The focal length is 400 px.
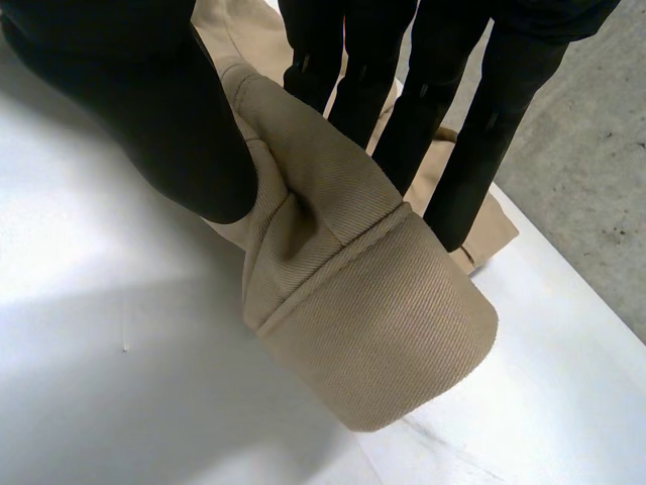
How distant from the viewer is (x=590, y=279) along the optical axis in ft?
1.90

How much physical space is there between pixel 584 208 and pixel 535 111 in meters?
0.16

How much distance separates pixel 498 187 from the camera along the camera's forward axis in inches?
25.86

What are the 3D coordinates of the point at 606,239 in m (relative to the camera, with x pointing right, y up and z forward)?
(0.409, -0.001, 0.562)

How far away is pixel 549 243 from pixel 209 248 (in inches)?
21.79

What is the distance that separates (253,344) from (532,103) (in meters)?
0.62

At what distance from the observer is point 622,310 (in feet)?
1.83

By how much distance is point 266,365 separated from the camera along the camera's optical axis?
175 millimetres

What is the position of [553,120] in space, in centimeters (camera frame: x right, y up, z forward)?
(35.1, 17.8, 59.2)

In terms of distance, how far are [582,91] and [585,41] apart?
0.07 meters

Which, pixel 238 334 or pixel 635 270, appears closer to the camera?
pixel 238 334

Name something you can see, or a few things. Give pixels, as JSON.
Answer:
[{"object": "garment", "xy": [374, 314]}]

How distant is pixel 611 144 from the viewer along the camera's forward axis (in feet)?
1.79

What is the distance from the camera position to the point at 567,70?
572mm

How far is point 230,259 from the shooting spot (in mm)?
202

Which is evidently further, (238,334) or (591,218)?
(591,218)

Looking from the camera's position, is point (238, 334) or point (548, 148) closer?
point (238, 334)

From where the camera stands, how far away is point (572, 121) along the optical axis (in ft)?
1.89
